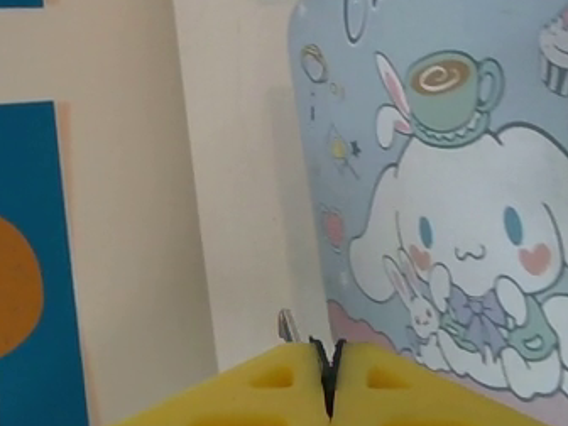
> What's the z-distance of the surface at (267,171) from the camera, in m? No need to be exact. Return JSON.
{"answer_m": 0.49}
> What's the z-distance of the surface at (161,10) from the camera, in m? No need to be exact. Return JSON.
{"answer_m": 0.79}
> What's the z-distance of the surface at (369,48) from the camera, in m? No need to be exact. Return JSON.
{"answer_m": 0.18}
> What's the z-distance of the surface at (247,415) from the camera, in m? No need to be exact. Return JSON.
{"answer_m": 0.07}
